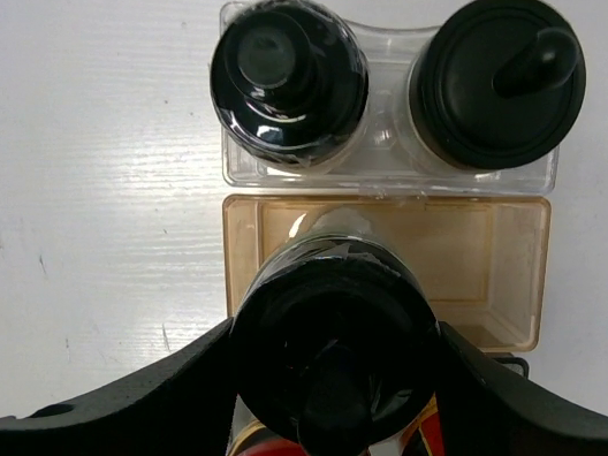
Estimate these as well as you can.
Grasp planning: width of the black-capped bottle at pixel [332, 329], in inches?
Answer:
2
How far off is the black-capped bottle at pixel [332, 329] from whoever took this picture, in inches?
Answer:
5
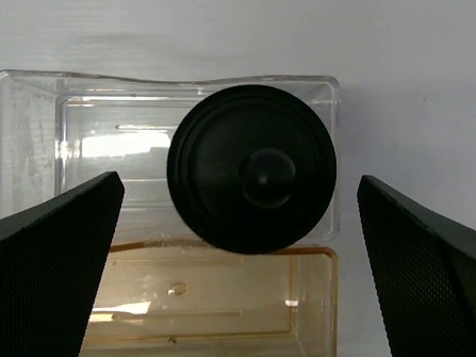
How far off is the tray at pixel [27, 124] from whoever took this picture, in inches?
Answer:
10
